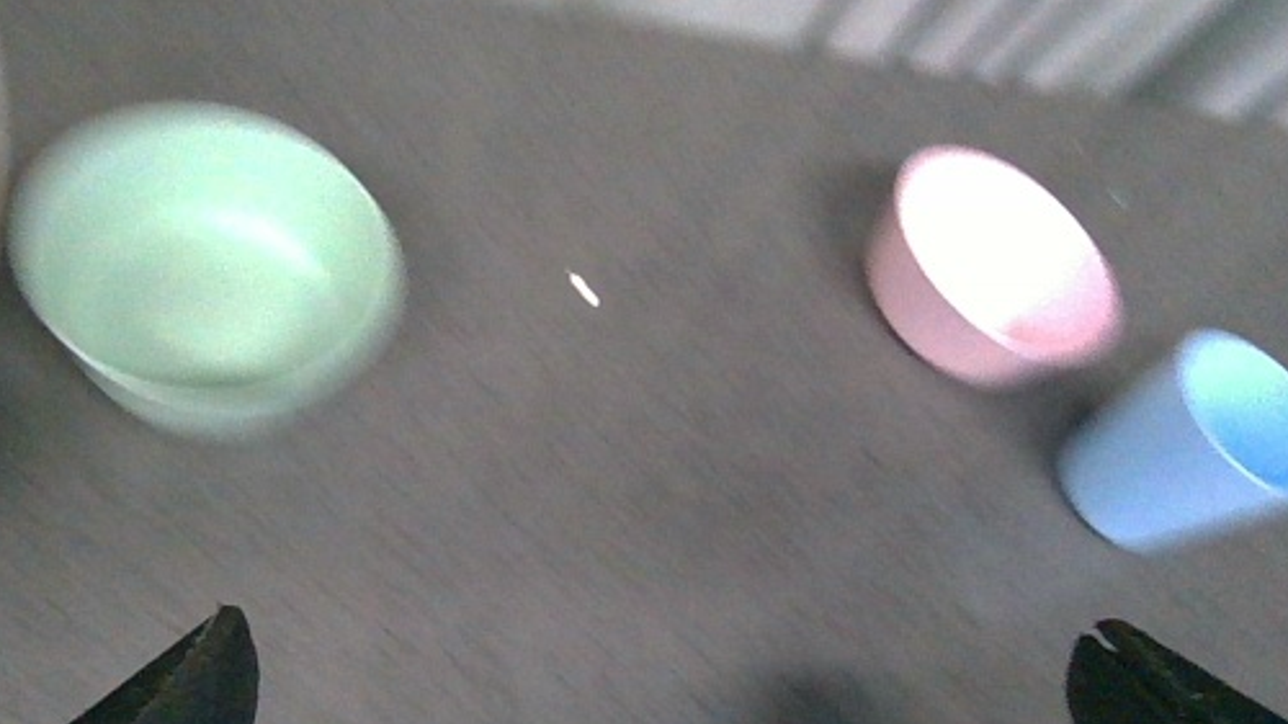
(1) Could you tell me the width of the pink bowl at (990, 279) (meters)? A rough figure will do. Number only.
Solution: 0.12
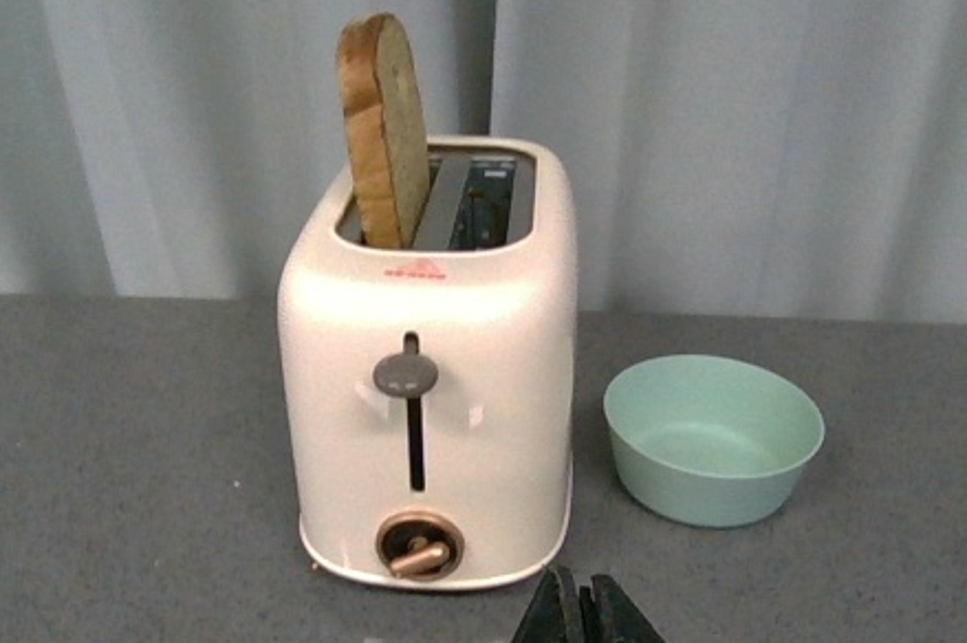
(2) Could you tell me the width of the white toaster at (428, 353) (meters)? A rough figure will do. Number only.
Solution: 0.12
